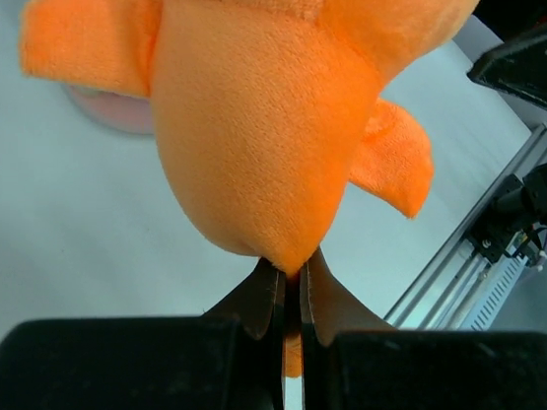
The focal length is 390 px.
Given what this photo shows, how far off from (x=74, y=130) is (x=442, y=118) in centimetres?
60.1

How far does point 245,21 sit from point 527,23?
0.195 m

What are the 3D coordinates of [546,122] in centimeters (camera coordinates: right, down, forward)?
(59.6, -18.0, 80.4)

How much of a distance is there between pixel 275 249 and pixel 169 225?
0.363m

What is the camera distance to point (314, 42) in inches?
3.62

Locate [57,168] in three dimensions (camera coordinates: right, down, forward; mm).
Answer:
(-235, -40, 427)

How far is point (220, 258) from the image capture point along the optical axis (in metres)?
0.457

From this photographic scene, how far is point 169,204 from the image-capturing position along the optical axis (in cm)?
45.7

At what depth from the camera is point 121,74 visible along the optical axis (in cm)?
11.1

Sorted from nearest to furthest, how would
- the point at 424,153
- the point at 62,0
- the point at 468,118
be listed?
the point at 62,0
the point at 424,153
the point at 468,118

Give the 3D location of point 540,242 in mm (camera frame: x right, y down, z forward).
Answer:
(474, 68, 657)

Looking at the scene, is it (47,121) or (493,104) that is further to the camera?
(493,104)

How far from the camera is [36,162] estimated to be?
1.384ft

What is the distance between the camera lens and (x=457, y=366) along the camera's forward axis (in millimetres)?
31

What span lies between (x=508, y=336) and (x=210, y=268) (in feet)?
1.413

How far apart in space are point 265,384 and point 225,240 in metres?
0.057

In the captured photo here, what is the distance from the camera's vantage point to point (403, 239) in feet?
1.854

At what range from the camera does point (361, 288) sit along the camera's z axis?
0.510 m

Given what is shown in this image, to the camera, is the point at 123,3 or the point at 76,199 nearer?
the point at 123,3

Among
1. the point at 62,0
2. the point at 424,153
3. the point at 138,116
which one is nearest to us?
the point at 62,0

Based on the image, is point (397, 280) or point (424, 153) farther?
point (397, 280)

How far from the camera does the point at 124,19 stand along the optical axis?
109 mm
